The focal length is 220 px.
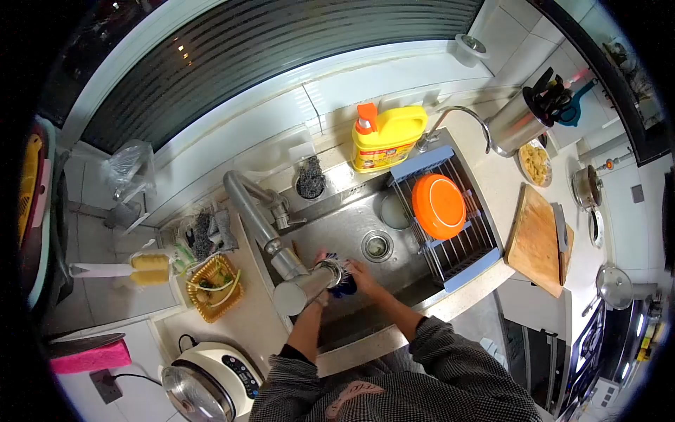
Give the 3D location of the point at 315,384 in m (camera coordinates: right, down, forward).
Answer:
(-0.069, 0.334, 0.349)

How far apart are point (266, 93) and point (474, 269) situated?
731 millimetres

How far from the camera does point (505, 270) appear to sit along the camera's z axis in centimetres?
53.6

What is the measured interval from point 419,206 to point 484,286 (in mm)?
317

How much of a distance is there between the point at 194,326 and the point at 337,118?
706mm

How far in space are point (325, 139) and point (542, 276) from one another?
84.6cm

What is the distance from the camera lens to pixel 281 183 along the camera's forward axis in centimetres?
55.2

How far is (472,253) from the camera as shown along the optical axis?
61.7 cm

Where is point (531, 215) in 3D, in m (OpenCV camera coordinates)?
(0.609, -0.024, 0.534)

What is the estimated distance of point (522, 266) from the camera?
0.518 metres

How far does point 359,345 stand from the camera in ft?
1.668

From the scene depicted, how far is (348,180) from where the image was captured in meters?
0.577

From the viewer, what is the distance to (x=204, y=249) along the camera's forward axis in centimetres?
45.9

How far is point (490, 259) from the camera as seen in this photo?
1.786ft

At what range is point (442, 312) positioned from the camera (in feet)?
1.694

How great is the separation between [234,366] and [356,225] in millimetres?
601

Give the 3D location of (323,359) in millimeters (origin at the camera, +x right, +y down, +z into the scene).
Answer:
(-69, 372, 503)
